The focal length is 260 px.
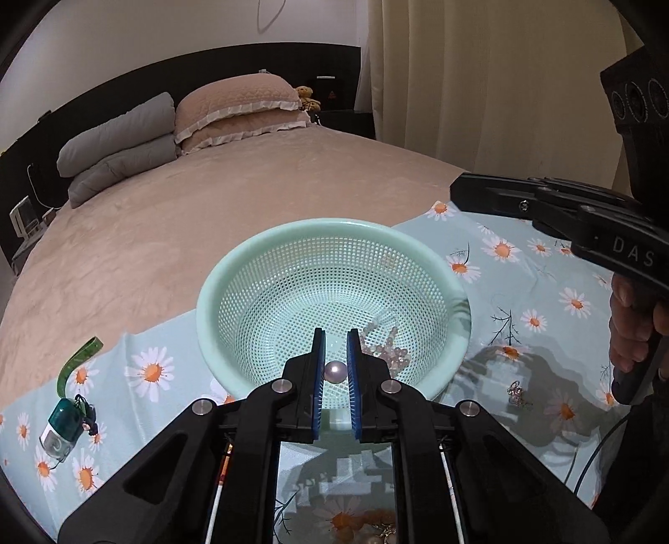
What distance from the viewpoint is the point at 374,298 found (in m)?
0.28

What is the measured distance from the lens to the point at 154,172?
2.616ft

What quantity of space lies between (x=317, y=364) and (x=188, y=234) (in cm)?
39.5

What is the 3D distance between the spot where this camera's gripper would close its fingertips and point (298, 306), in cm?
15.1

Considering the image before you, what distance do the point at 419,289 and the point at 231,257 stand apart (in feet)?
0.58

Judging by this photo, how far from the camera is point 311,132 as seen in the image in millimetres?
1044

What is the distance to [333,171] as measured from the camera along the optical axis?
0.60 meters

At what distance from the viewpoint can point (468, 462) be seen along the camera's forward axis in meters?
0.05

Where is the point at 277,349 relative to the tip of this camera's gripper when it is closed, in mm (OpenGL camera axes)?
(-53, -38, -103)

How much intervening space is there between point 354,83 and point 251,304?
6.385 feet

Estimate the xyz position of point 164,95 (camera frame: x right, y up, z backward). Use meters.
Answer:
(-0.818, 0.852, -0.817)

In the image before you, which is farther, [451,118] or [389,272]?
[451,118]

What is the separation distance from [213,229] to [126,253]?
0.18 m

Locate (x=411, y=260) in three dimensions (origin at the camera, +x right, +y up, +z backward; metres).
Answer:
(0.075, 0.011, -0.244)

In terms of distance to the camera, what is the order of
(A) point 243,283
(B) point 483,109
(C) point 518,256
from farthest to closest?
(B) point 483,109
(C) point 518,256
(A) point 243,283

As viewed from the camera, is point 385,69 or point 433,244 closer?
point 433,244

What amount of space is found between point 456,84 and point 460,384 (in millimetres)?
1371

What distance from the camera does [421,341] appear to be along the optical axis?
0.735 ft

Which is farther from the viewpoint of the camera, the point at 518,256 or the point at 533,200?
the point at 518,256

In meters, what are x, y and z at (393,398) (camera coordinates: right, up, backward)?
(0.019, -0.039, -0.072)

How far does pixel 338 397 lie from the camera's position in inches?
7.71

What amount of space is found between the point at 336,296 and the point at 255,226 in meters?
0.20

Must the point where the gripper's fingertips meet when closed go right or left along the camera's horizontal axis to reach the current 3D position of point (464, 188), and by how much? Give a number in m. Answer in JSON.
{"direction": "right", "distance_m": 0.065}

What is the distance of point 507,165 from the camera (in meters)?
0.91

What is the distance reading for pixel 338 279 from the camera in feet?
0.97

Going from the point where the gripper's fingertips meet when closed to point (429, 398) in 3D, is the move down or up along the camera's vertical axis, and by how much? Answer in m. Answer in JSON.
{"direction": "down", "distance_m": 0.035}

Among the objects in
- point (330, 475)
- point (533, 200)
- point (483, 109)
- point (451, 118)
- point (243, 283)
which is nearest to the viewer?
point (533, 200)
